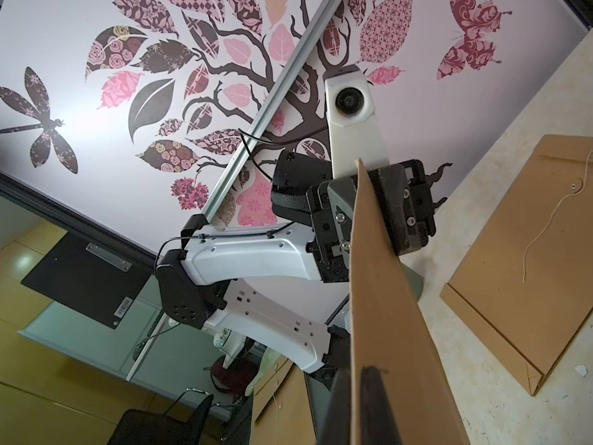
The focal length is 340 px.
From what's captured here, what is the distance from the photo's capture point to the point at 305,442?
2.569 ft

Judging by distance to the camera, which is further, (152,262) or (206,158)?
(152,262)

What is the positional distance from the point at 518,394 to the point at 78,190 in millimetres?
948

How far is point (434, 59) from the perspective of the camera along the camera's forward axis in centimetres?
67.3

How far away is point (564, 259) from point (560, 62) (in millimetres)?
502

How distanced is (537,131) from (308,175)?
1.695 feet

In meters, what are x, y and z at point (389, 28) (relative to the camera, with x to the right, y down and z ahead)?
(0.198, -0.379, 0.658)

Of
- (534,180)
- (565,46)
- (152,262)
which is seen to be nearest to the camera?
(534,180)

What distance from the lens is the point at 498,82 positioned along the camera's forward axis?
67.7cm

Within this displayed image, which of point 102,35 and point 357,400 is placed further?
point 102,35

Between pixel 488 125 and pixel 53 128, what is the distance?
0.970 m

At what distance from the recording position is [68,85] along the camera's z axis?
0.773 m

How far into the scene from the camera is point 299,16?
668 millimetres

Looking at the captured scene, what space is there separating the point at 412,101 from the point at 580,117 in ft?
1.075

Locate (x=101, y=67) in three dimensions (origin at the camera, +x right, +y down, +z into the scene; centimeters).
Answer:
(-38.8, -29.9, 75.0)

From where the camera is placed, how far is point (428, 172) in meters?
0.785

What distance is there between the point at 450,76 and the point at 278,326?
0.597 m

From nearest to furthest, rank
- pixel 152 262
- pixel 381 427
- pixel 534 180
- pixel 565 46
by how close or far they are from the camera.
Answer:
pixel 381 427 < pixel 534 180 < pixel 565 46 < pixel 152 262

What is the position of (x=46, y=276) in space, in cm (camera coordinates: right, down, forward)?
(-58.2, 11.5, 93.9)

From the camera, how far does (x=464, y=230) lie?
2.077ft

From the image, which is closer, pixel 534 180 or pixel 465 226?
pixel 534 180

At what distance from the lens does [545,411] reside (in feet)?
1.177

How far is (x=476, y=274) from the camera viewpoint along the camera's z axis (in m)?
0.546
